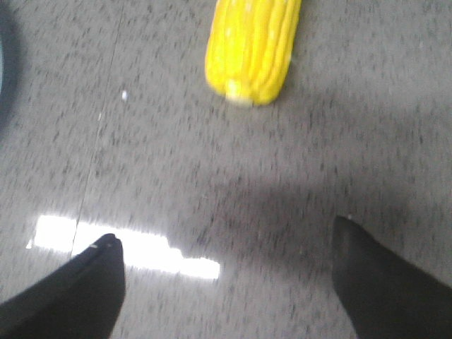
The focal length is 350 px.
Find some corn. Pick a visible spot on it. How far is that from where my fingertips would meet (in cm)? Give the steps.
Where the fingertips would meet: pixel (232, 256), depth ≈ 11.7 cm
Corn: pixel (250, 44), depth ≈ 20.0 cm
Forward = object depth - fingertip depth = 20.0 - 11.7 = 8.3 cm
Right of the fingertips ≈ 1.2 cm
Down from the fingertips ≈ -9.9 cm
Straight-line distance = √(forward² + right² + down²) = √(8.3² + 1.2² + (-9.9)²) = 13.0 cm
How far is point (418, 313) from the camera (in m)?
0.07
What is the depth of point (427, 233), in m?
0.23
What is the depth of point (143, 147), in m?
0.24
